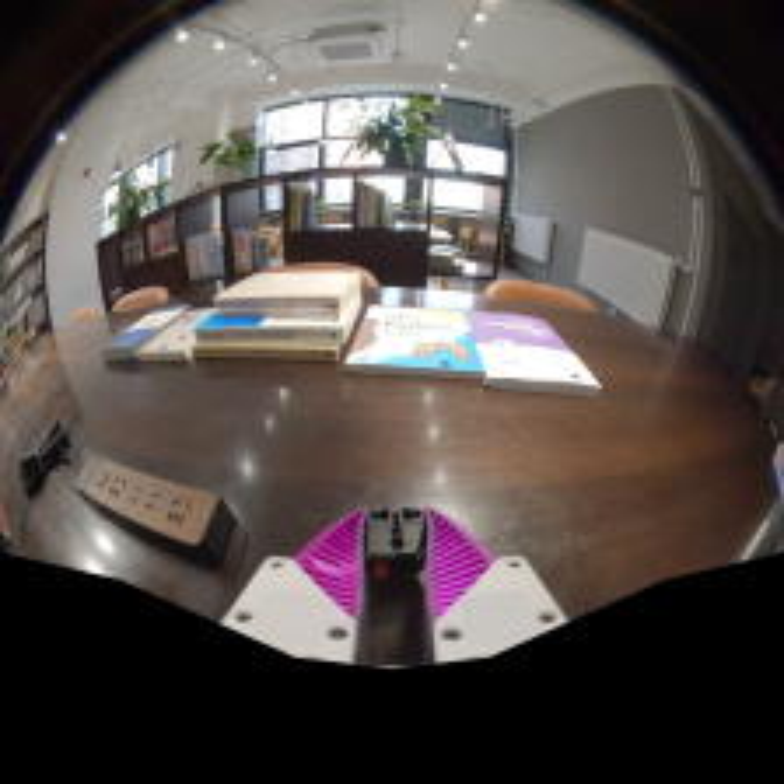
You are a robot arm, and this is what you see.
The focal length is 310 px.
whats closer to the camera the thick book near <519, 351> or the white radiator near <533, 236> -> The thick book.
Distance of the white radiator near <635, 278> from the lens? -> Approximately 201 cm.
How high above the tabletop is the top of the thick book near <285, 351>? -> Approximately 2 cm.
